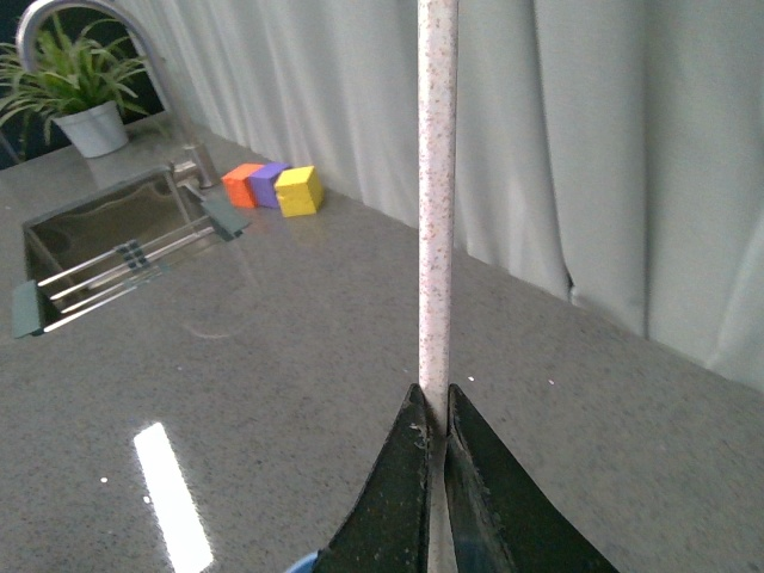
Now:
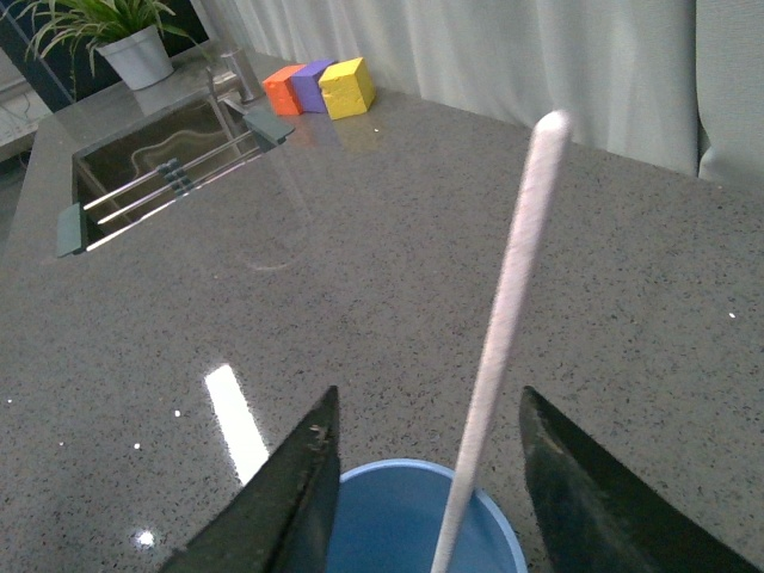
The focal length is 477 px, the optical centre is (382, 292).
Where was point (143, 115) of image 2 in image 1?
[98, 187]
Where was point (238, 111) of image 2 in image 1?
[196, 196]
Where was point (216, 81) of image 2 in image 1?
[177, 169]
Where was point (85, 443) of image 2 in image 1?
[58, 530]
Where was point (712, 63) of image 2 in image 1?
[570, 230]
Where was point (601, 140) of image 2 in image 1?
[504, 265]
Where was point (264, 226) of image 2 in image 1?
[223, 319]
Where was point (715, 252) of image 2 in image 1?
[576, 368]
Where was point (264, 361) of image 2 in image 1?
[226, 451]
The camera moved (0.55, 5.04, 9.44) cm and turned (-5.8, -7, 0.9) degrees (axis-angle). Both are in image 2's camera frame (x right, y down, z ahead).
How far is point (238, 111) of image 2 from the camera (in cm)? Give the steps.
In image 1: (196, 196)
Lens distortion: small
With the camera's turn undone = (196, 196) rotated by (5.8, 7, -0.9) degrees = (255, 152)
Disparity in y = 152 - 111 = 41 px
Pixels from centre = 152 - 292 = -140 px
Depth = (focal length × move down - pixels from centre × move ahead) / disparity = (477 × 5.04 - (-140) × 9.44) / 41 = (2404.08 - (-1321.6)) / 41 = 3725.68 / 41 = 90.9 cm
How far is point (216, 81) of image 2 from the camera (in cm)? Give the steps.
In image 1: (177, 169)
Lens distortion: small
With the camera's turn undone = (177, 169) rotated by (5.8, 7, -0.9) degrees = (236, 125)
Disparity in y = 125 - 81 = 44 px
Pixels from centre = 125 - 292 = -167 px
Depth = (focal length × move down - pixels from centre × move ahead) / disparity = (477 × 5.04 - (-167) × 9.44) / 44 = (2404.08 - (-1576.48)) / 44 = 3980.56 / 44 = 90.5 cm
